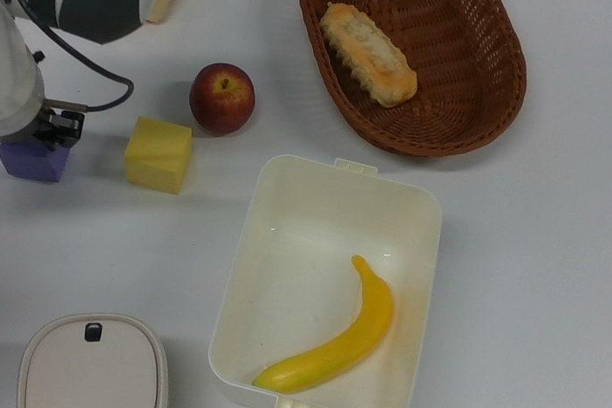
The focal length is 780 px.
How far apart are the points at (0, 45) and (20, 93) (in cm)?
9.0
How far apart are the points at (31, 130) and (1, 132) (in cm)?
5.7
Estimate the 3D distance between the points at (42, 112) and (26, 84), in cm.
10.0
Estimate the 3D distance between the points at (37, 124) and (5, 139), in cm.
3.3
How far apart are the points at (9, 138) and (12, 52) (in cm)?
16.9
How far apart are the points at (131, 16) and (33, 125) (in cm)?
18.3
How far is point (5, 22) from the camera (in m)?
0.556
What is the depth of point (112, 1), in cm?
58.3
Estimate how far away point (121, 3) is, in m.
0.589
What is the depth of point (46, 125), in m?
0.769
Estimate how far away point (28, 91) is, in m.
0.649
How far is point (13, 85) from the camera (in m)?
0.605
